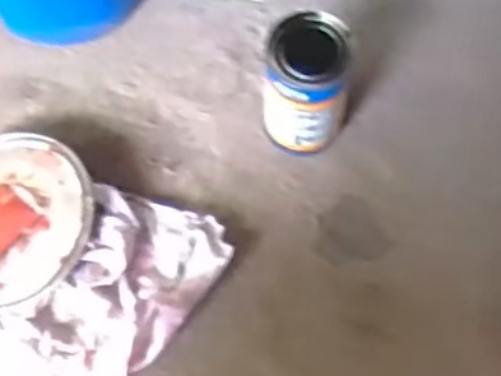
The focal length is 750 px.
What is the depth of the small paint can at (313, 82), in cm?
66.5
